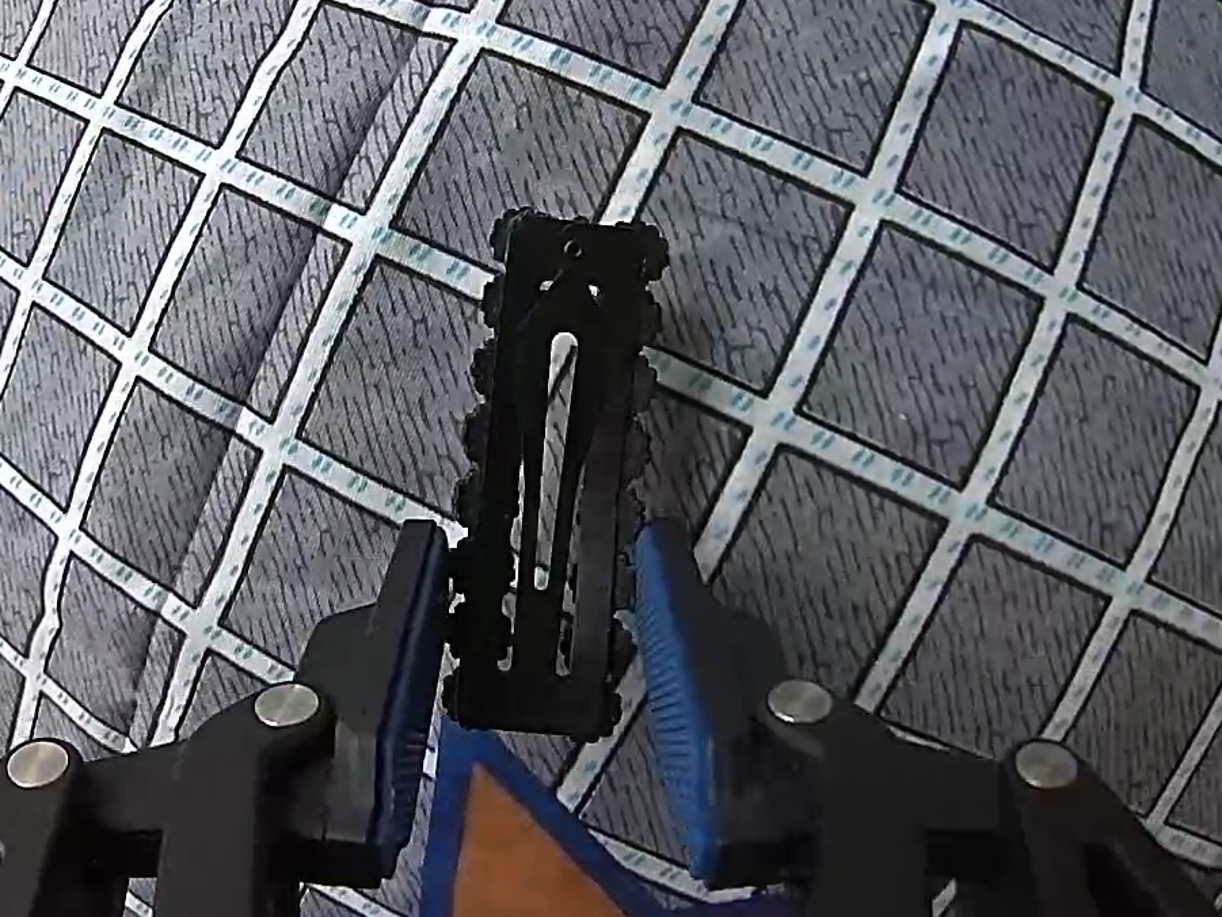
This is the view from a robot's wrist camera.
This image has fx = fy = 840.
how big is the black hair clip lengthwise
I need it in cm. Roughly is fine.
8 cm.
What's the depth of the black hair clip in this frame? I need it in cm. Roughly is fine.
13 cm.
Does the black hair clip measure wider than 1 cm across? Reply YES or NO.
YES.
